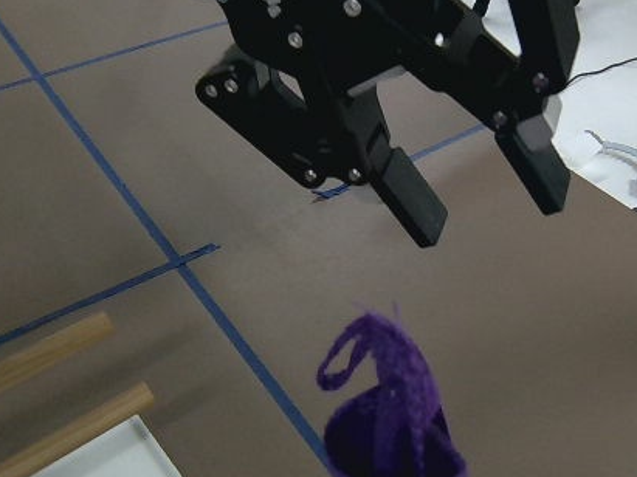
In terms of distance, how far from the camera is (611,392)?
1.770 ft

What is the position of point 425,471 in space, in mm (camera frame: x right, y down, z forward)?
(27, 59, 178)

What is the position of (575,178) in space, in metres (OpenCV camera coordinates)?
(0.269, -0.063, 0.732)

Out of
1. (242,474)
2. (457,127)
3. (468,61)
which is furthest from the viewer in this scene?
(457,127)

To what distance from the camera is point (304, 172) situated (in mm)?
302

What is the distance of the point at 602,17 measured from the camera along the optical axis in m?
1.220

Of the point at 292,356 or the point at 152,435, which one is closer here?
the point at 152,435

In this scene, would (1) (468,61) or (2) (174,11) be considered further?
(2) (174,11)

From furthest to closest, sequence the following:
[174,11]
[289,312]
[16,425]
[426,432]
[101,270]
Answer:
[174,11] → [101,270] → [289,312] → [16,425] → [426,432]

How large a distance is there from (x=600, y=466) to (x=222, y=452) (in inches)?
10.64

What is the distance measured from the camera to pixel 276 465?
20.13 inches

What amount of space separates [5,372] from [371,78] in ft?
0.963

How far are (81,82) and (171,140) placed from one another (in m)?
0.180

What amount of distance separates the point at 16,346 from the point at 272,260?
0.221 meters

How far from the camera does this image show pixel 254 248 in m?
0.677

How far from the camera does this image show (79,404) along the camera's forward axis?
0.560 metres

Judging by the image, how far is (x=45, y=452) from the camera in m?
0.420

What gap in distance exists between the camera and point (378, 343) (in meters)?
0.186

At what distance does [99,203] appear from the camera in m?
0.737

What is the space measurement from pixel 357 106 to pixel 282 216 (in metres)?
0.436

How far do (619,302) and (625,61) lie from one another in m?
0.651

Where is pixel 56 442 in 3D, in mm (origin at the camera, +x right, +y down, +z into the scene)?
(-148, 116, 422)

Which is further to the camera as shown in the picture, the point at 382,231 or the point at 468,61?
the point at 382,231
